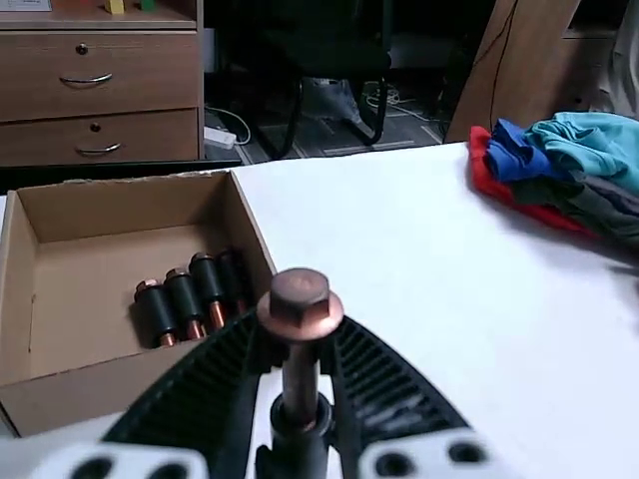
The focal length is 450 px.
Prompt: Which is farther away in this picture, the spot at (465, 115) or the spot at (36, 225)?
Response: The spot at (465, 115)

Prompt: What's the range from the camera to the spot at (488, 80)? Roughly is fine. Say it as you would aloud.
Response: One hundred eighty-nine centimetres

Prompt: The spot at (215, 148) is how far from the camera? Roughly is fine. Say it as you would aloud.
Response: One hundred eighty-seven centimetres

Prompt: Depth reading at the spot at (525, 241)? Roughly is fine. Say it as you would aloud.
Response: Forty-six centimetres

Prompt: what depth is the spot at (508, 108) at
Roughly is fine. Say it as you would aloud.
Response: One hundred eighty-two centimetres

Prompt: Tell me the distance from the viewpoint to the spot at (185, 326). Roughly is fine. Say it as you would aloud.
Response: Thirty-three centimetres

